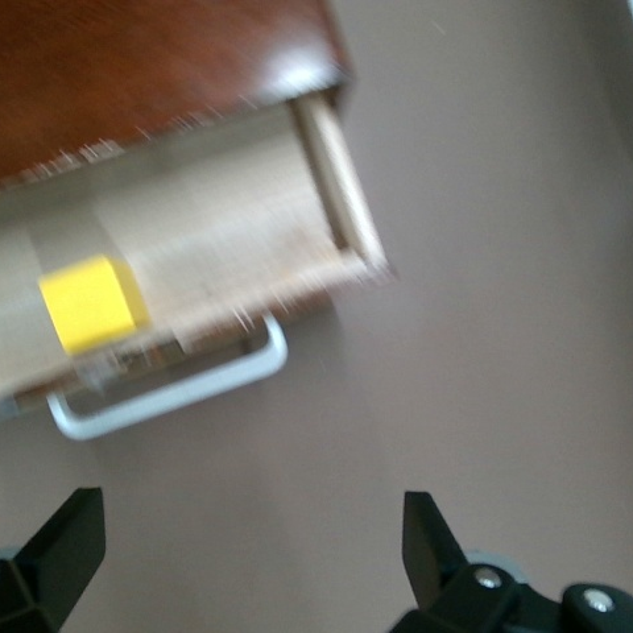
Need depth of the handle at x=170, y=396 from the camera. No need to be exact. 13 inches.
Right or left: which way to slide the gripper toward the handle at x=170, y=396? Left.
